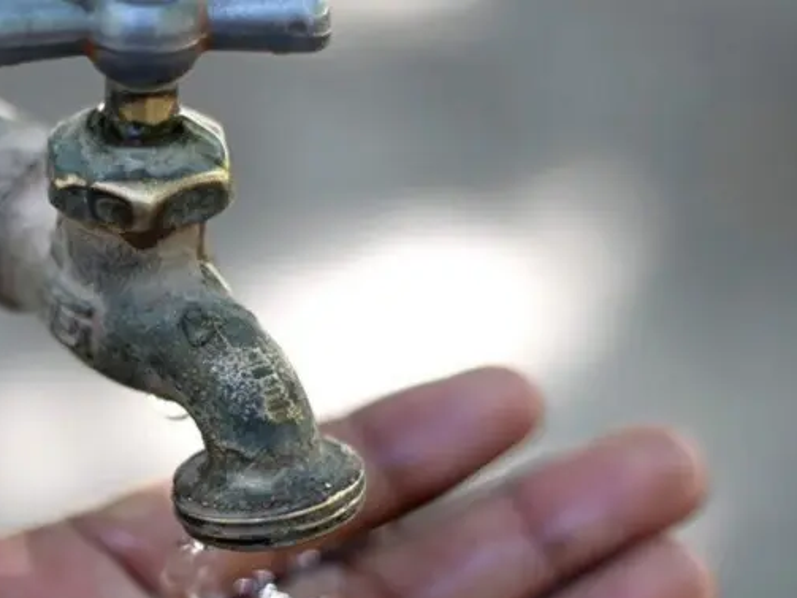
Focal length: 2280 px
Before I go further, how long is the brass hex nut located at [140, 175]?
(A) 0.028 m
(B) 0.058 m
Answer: (A)
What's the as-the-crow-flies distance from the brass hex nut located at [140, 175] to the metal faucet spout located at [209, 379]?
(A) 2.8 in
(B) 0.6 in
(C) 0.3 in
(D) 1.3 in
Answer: (D)
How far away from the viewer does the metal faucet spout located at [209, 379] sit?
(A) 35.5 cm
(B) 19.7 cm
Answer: (A)
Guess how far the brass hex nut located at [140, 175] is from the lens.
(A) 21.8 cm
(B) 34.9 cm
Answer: (B)
